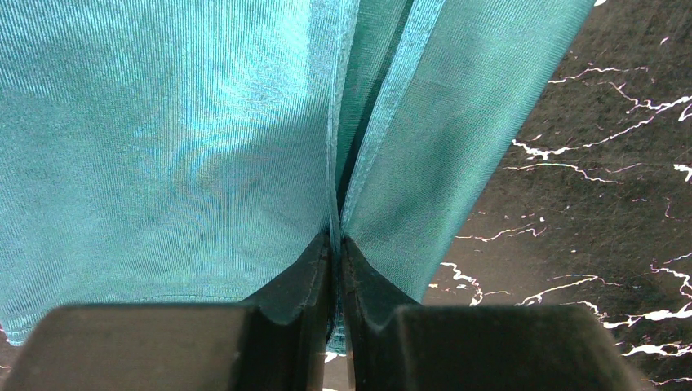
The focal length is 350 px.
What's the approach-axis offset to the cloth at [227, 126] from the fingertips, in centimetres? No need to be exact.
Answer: Around 1 centimetre forward.
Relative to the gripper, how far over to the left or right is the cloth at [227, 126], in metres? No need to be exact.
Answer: Maybe 0.03 metres left.
